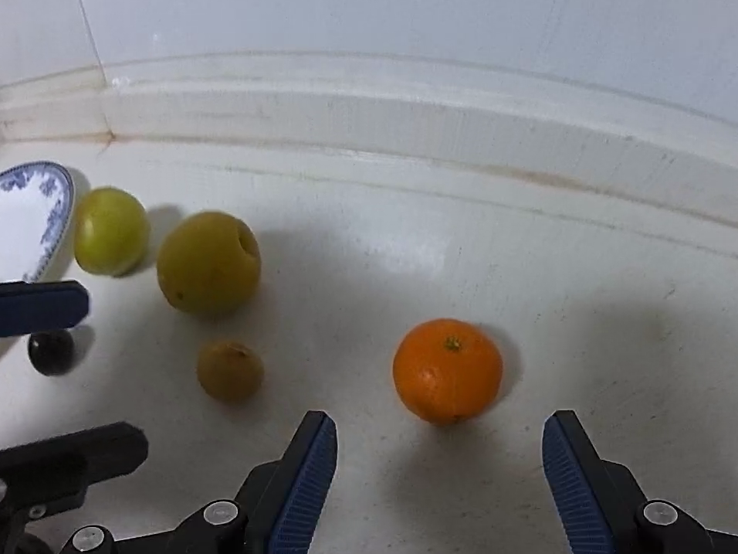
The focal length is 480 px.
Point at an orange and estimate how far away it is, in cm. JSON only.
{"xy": [448, 370], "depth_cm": 16.4}
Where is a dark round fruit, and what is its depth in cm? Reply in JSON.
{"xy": [51, 353], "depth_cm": 17.4}
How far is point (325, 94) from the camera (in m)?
0.259
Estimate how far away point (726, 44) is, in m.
0.192
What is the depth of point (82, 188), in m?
0.272
